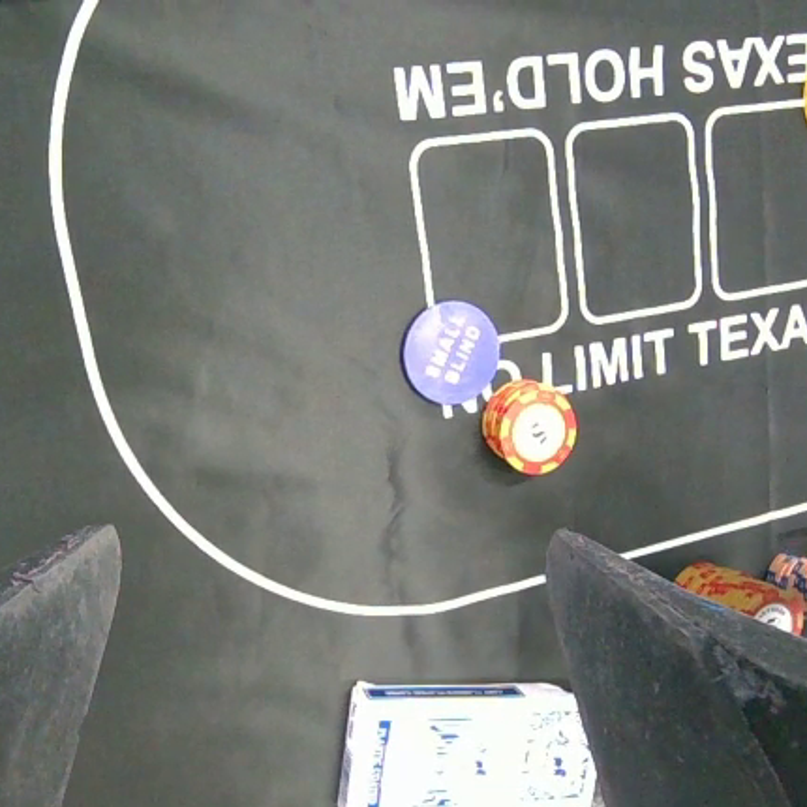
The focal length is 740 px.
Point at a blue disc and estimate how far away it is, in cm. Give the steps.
Location: (453, 342)
Endpoints: (451, 301), (451, 404)
Size in the image = 404 − 301 = 103 px
Physical size ≈ 4.8 cm
Distance = focal length × physical size / size in the image = 740 × 4.8 / 103 = 34.5 cm
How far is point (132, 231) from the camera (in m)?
0.30
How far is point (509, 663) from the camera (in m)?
0.38
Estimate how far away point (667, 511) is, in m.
0.39
